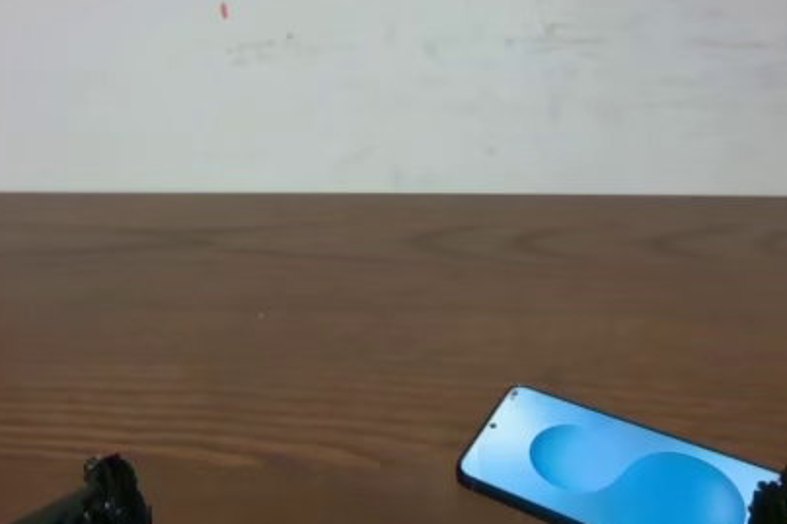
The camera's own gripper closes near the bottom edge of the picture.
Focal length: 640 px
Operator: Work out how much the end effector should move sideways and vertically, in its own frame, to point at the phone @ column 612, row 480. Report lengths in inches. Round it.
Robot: Right 3in, then down 6in.
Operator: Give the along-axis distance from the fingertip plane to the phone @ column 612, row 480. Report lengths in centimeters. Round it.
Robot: 16cm.
